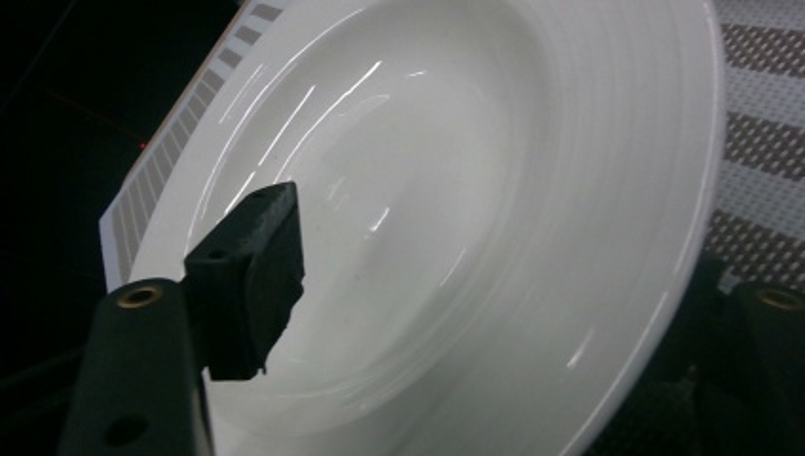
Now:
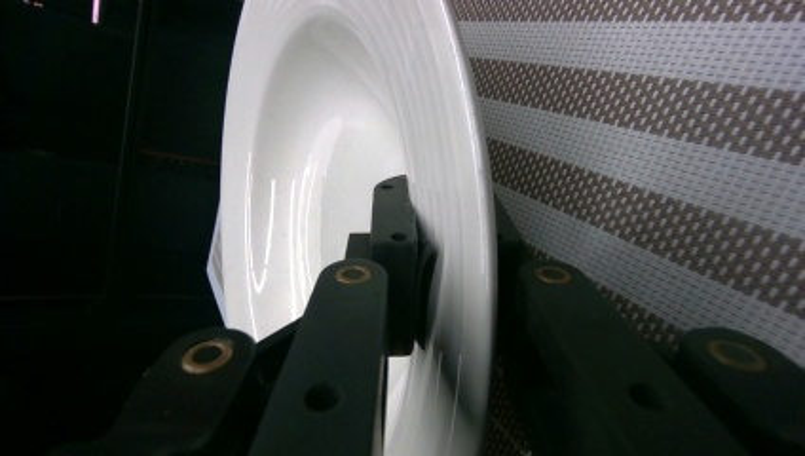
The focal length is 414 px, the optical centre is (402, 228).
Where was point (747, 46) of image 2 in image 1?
[767, 90]
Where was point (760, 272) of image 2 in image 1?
[759, 263]
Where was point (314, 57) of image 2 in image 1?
[341, 19]
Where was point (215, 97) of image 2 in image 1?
[154, 68]
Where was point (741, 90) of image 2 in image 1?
[759, 121]
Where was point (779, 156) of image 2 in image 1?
[785, 174]
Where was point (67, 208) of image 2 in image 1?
out of view
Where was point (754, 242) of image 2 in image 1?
[757, 238]
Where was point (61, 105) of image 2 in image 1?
out of view
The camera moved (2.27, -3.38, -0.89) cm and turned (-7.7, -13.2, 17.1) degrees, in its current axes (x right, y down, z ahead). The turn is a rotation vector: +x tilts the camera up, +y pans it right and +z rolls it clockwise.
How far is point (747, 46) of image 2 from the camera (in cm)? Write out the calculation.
Match in image 1: (767, 90)
Lens distortion: small
Corrected for the turn = (767, 90) rotated by (7.7, 13.2, -17.1) degrees = (934, -189)
Parallax in y = -189 - 46 = -235 px
Pixels from centre = -189 - 228 = -417 px
Depth = (focal length · move down - pixels from centre · move ahead) / parallax = (414 · (-3.38) - (-417) · (-0.89)) / (-235) = (-1399.32 - 371.13) / (-235) = -1770.45 / (-235) = 7.5 cm
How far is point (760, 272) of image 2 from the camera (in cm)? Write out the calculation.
Match in image 1: (759, 263)
Lens distortion: small
Corrected for the turn = (759, 263) rotated by (7.7, 13.2, -17.1) degrees = (962, 53)
Parallax in y = 53 - 272 = -219 px
Pixels from centre = 53 - 228 = -175 px
Depth = (focal length · move down - pixels from centre · move ahead) / parallax = (414 · (-3.38) - (-175) · (-0.89)) / (-219) = (-1399.32 - 155.75) / (-219) = -1555.07 / (-219) = 7.1 cm
